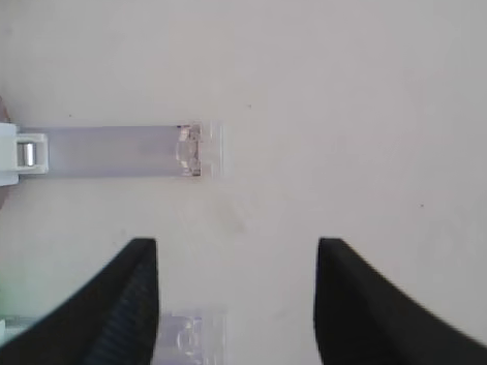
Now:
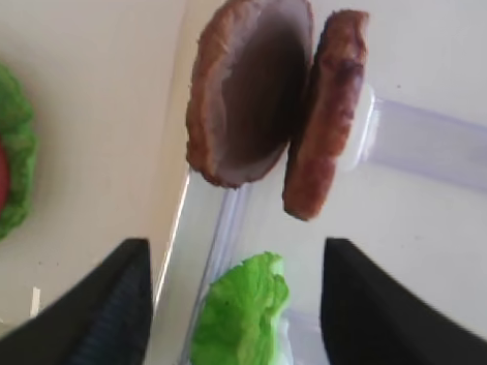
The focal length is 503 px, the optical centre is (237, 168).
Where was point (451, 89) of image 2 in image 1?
[105, 105]
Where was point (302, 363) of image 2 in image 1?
hidden
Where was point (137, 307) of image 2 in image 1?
on the gripper
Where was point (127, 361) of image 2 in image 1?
on the gripper
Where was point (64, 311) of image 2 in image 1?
on the gripper
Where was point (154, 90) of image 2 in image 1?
out of view
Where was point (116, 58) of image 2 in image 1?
out of view
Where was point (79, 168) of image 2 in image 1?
out of view
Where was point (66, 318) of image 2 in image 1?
on the gripper
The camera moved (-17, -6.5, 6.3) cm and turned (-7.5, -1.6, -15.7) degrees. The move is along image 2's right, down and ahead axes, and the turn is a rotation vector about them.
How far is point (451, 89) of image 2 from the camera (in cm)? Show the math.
In image 1: (105, 105)
Lens distortion: small
Without the rotation = (105, 105) rotated by (7.5, 1.6, 15.7) degrees = (148, 5)
Disparity in x = 148 - 451 = -303 px
Pixels from centre = 148 - 237 = -89 px
Depth = (focal length * move right - pixels from centre * move ahead) / disparity = (503 * (-17) - (-89) * 6.3) / (-303) = (-8551 - (-560.7)) / (-303) = -7990.3 / (-303) = 26.4 cm
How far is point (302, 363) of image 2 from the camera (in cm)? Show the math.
In image 1: hidden, so can't triangulate
Depth ~ 29.1 cm
